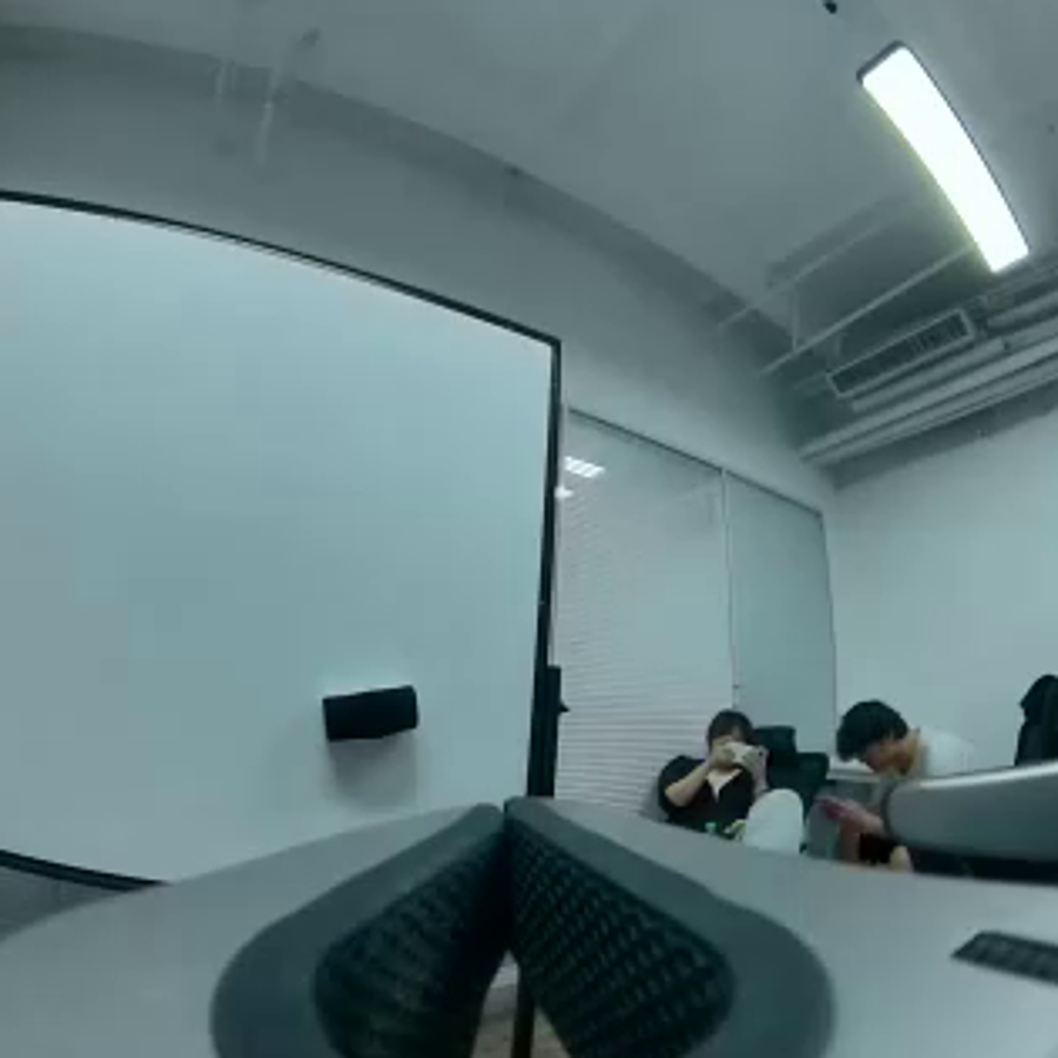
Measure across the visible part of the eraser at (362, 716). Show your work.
Physical span ≈ 10.7 cm
Edge pixels: (325, 722), (418, 708)
Apparent span = √((418 - 325)² + (722 - 708)²) = 94 px
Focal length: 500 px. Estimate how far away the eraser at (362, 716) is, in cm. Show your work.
Depth = focal length × physical span / apparent span = 500 × 10.7 / 94 = 56.9 cm
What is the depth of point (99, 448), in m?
0.510
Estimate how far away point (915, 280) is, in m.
2.174
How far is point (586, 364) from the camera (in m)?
2.469
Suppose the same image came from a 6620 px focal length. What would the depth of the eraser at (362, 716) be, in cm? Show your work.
Depth = focal length × physical span / apparent span = 6620 × 10.7 / 94 = 753.6 cm
